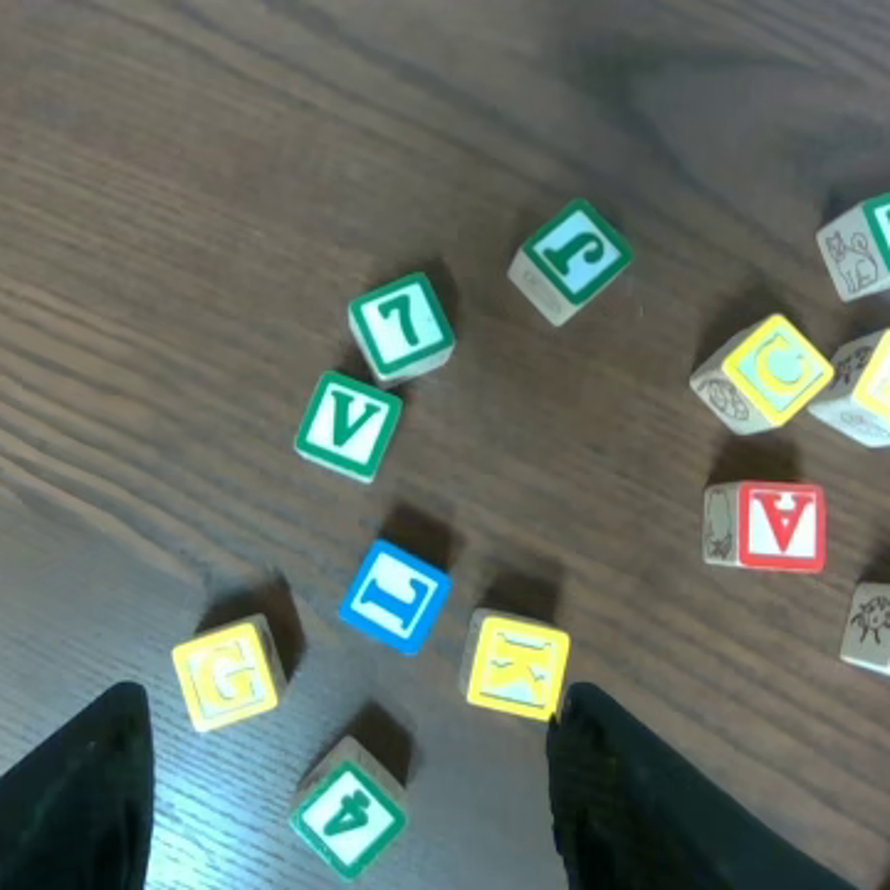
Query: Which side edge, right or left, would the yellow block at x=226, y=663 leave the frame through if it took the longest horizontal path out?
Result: right
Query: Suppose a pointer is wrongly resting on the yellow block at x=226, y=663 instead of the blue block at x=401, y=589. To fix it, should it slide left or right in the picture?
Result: right
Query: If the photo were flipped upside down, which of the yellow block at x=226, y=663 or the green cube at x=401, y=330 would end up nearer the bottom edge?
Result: the green cube
